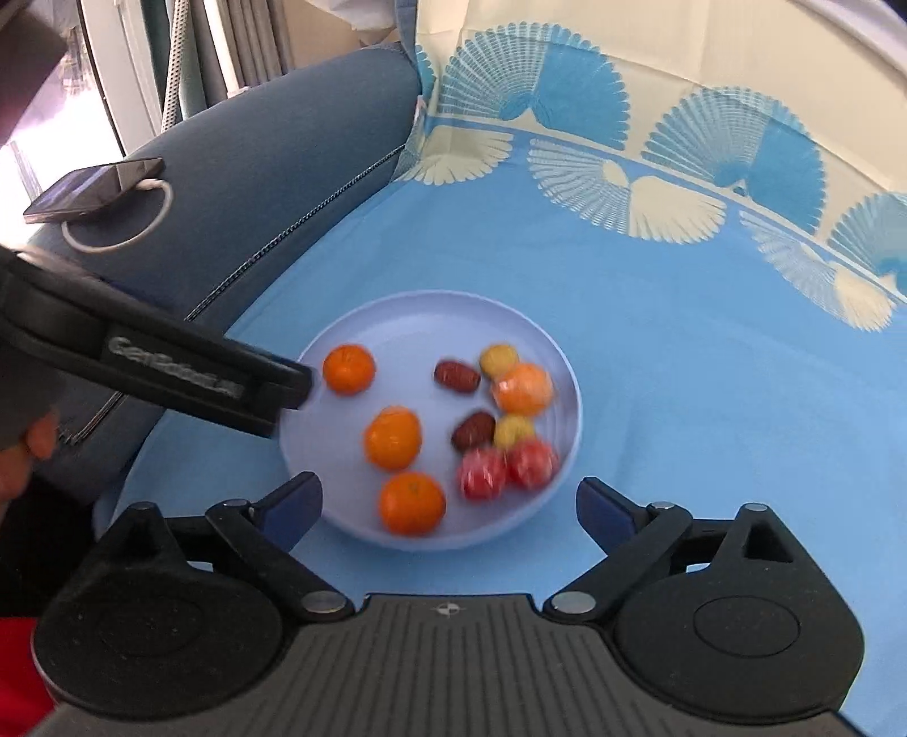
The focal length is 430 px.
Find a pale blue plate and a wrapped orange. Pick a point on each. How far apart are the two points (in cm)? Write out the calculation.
Pale blue plate: at (409, 323), depth ~ 33.3 cm
Wrapped orange: at (393, 438), depth ~ 25.0 cm
Offset in the image plane ~ 7.9 cm
Depth offset = 33.3 - 25.0 = 8.3 cm
Straight-line distance = sqrt(offset in the image plane**2 + depth offset**2) = sqrt(7.9**2 + 8.3**2) = 11.5 cm
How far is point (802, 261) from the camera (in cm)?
39.1
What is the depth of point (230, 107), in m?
0.339
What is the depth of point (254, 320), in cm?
33.7
